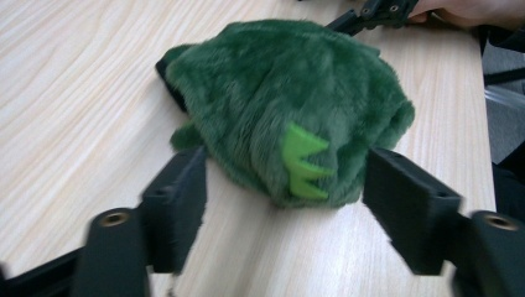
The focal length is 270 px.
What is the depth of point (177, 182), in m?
0.073
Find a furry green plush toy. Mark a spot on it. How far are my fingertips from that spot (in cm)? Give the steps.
Where the fingertips would meet: pixel (285, 166), depth ~ 11.4 cm
Furry green plush toy: pixel (289, 92), depth ~ 15.1 cm
Ahead = object depth - fingertip depth = 15.1 - 11.4 = 3.7 cm
Right of the fingertips ~ 0.5 cm
Down from the fingertips ~ -3.9 cm
Total distance = sqrt(ahead**2 + right**2 + down**2) = sqrt(3.7**2 + 0.5**2 + (-3.9)**2) = 5.4 cm
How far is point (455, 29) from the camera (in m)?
0.308
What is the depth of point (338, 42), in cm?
16.1
